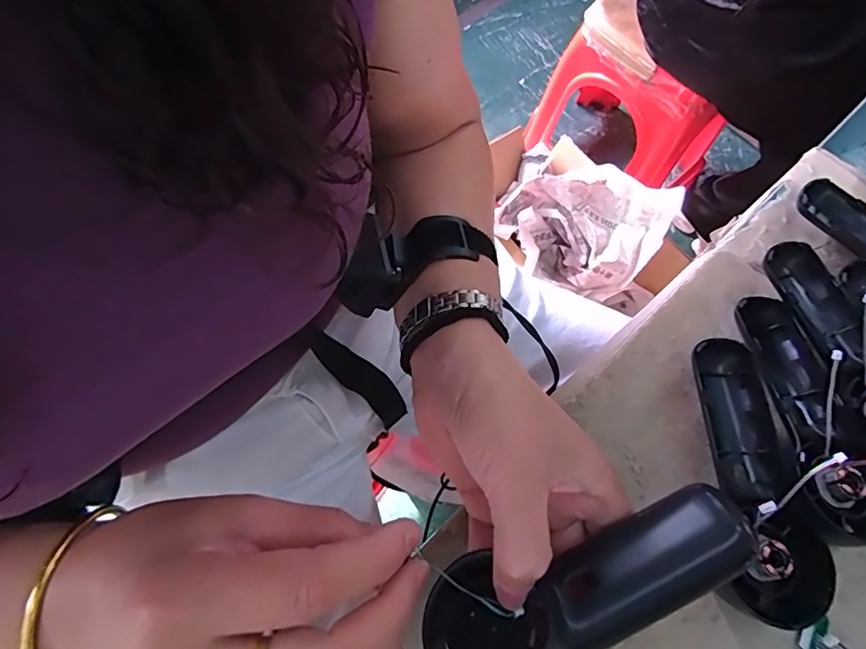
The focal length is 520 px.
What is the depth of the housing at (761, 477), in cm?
31.0
